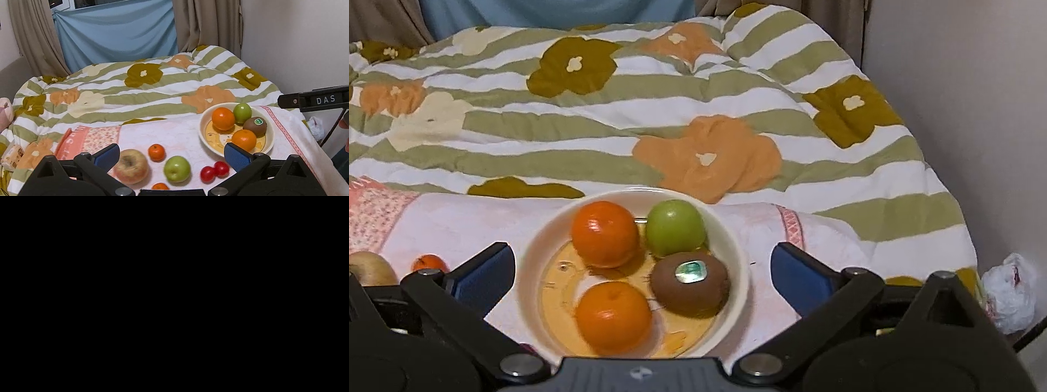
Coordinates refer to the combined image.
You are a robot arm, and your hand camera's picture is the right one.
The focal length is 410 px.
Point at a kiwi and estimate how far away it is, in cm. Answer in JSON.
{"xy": [690, 283], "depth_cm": 30.1}
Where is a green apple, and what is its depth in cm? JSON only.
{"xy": [676, 227], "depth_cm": 34.2}
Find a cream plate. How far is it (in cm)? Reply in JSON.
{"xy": [735, 251], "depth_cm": 33.4}
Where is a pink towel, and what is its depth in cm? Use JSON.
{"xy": [459, 218], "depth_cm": 43.9}
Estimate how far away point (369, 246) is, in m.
0.408
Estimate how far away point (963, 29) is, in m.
0.703
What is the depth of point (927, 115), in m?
0.927
